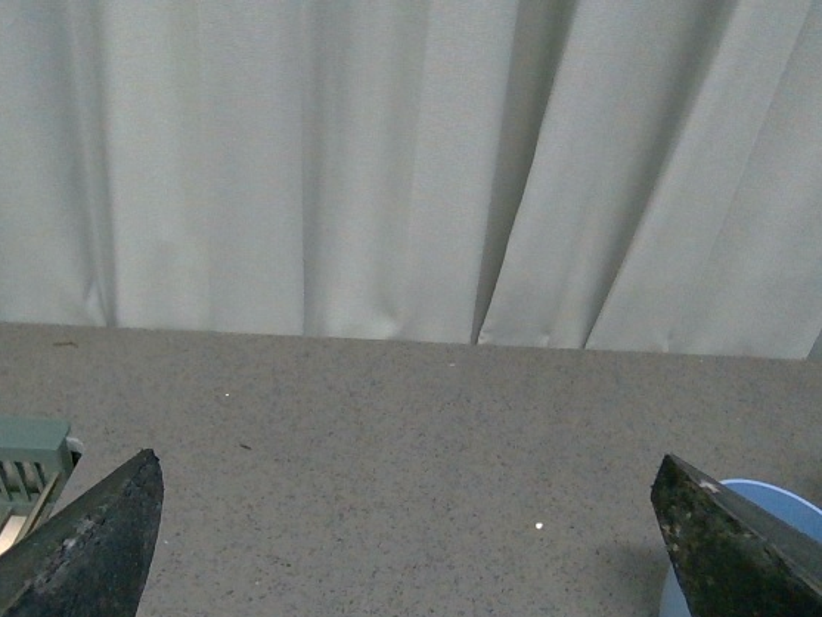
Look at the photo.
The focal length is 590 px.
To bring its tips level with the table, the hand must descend 27.2 cm.
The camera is 34.6 cm above the table.
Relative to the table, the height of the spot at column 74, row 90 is 24.2 cm.
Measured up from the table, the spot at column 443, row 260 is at 10.4 cm.
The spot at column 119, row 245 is 9.7 cm above the table.
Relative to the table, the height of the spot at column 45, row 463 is 0.0 cm.
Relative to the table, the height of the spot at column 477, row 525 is 0.0 cm.
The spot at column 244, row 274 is 7.3 cm above the table.
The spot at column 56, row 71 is 25.7 cm above the table.
